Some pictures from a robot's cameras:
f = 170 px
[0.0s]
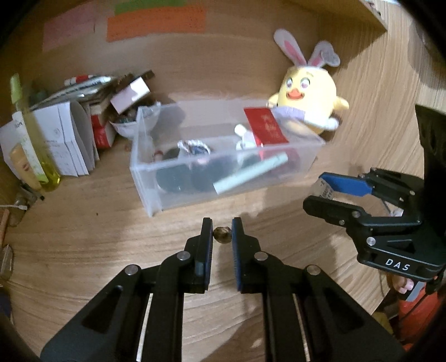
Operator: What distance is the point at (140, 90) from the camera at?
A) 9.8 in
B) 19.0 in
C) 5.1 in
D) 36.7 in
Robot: A
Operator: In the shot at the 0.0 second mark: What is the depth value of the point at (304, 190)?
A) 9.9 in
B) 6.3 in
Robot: A
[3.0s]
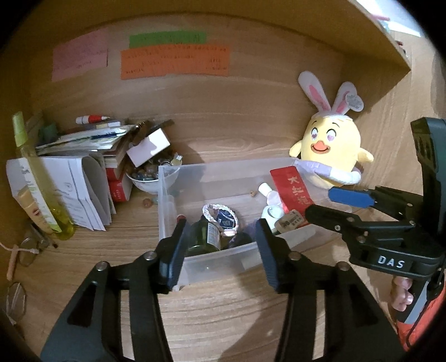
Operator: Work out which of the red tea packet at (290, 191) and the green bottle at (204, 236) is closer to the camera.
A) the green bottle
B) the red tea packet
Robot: A
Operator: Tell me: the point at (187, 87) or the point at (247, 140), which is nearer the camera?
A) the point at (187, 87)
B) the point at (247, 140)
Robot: A
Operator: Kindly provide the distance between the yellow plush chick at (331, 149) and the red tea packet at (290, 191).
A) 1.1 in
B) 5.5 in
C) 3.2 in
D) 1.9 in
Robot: B
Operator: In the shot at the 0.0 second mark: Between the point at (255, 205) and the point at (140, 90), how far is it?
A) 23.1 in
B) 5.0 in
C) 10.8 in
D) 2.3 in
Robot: C
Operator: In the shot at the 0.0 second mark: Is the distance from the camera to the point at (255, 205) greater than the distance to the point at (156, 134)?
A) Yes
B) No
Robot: B
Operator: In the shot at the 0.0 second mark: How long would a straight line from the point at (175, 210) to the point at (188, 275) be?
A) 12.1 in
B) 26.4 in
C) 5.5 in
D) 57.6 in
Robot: C
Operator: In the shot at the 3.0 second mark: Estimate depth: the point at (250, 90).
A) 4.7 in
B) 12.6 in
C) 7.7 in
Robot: B
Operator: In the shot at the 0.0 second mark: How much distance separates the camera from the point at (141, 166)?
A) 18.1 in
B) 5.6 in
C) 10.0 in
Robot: B
